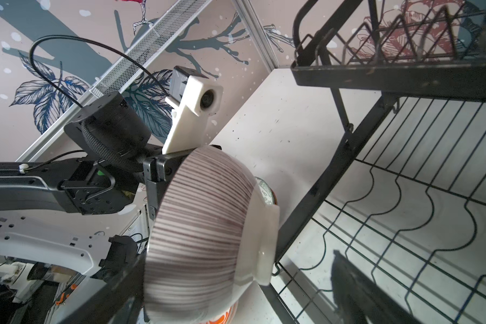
How much approach distance remains between the fingertips and the dish rack at <397, 241>?
A: 105 millimeters
B: 56 millimeters
Answer:
A: 105 millimeters
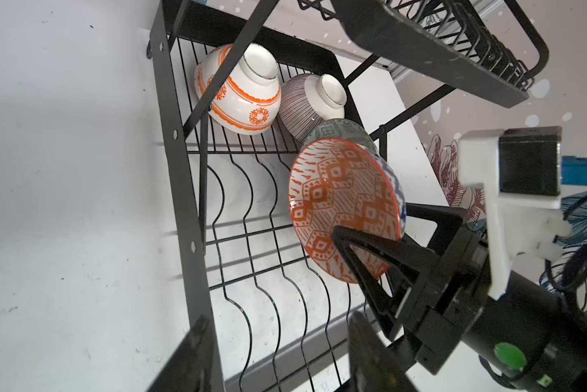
How much approach distance remains between the fingertips and the orange-patterned bowl at <345, 190>?
A: 261 millimeters
B: 401 millimeters
C: 170 millimeters
D: 111 millimeters
Answer:
C: 170 millimeters
